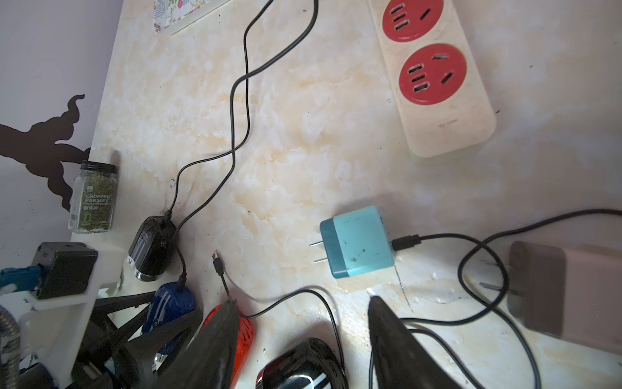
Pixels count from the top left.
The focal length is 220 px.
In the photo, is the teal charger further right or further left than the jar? right
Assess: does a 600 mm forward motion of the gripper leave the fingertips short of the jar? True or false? False
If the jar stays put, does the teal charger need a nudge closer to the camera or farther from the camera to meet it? farther
